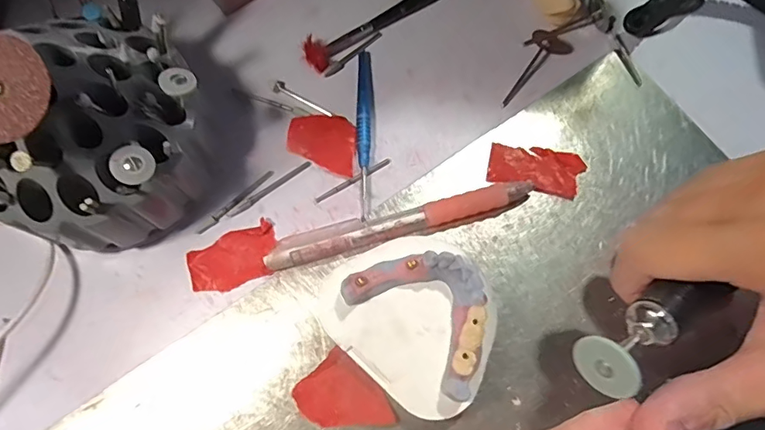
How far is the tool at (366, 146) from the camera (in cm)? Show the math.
Edges: (366, 51), (365, 219)
Real size parallel to the image plane ~ 8.9 cm
Apparent size = sqrt((366 - 365)**2 + (219 - 51)**2) = 168 px
Focal length ~ 490 px
Distance from the camera = focal length * real size / apparent size = 490 * 8.9 / 168 = 26.0 cm
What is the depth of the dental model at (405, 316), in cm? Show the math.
Edges: (338, 267), (473, 401)
Real size parallel to the image plane ~ 8.4 cm
Apparent size = sqrt((473 - 338)**2 + (401 - 267)**2) = 190 px
Distance from the camera = focal length * real size / apparent size = 490 * 8.4 / 190 = 21.7 cm
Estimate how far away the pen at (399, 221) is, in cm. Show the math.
Edges: (263, 259), (533, 189)
Real size parallel to the image plane ~ 13.7 cm
Apparent size = sqrt((533 - 263)**2 + (259 - 189)**2) = 279 px
Distance from the camera = focal length * real size / apparent size = 490 * 13.7 / 279 = 24.1 cm
